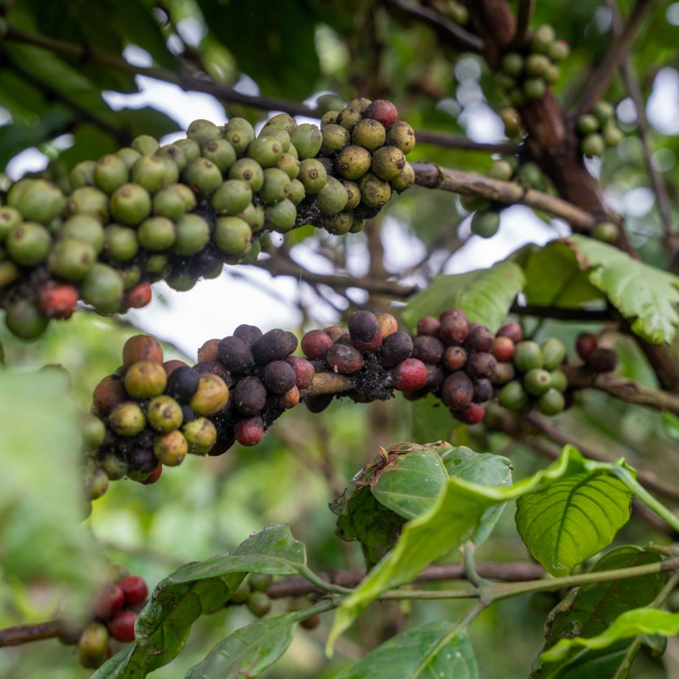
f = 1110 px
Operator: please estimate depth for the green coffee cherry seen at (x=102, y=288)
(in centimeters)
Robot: 34.4 centimeters.
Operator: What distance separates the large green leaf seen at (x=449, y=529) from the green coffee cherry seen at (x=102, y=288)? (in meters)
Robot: 0.135 meters.
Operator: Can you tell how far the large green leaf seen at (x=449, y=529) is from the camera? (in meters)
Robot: 0.361 meters.
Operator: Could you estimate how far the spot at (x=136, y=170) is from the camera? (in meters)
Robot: 0.359 meters.
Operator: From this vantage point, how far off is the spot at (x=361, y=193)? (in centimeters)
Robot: 43.3 centimeters.
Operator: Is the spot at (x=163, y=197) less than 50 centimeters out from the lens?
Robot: Yes.
